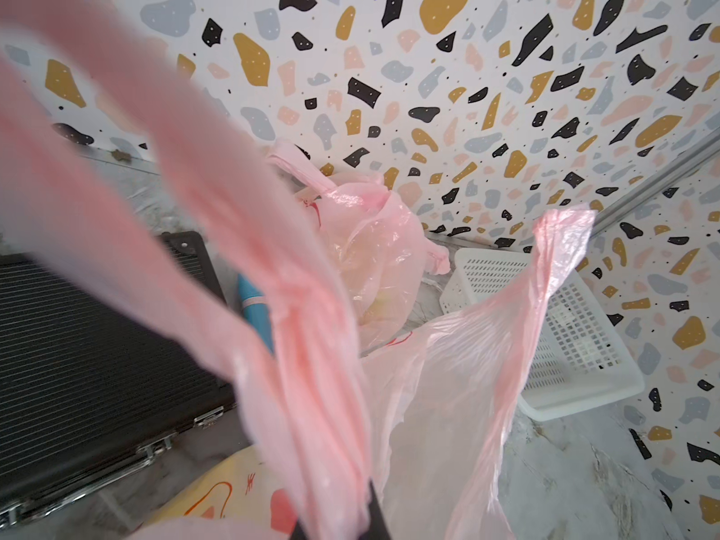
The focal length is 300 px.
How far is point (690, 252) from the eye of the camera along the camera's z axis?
649 mm

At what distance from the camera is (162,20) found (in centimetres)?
34.0

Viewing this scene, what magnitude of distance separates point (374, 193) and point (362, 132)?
0.599 ft

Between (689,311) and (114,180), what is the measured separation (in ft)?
3.46

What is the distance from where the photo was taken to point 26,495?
199 millimetres

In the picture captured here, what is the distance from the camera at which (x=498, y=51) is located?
17.67 inches

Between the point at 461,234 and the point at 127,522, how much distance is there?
2.450 ft

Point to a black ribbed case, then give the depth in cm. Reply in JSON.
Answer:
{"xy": [33, 350], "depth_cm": 24.1}

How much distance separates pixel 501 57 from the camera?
1.494 ft

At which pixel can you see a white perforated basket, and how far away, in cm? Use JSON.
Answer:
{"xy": [570, 337], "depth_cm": 64.5}

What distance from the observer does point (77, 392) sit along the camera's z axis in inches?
9.48

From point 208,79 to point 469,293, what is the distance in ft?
1.53

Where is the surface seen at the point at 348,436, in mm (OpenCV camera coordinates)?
(-3, 43, 81)

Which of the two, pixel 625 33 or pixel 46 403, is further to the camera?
pixel 625 33

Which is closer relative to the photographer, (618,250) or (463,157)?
(463,157)

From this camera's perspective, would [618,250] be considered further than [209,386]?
Yes

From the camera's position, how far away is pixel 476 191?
65.6 centimetres

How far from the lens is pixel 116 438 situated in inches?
9.33

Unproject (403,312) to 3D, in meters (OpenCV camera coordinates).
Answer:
(0.056, 0.053, 0.395)
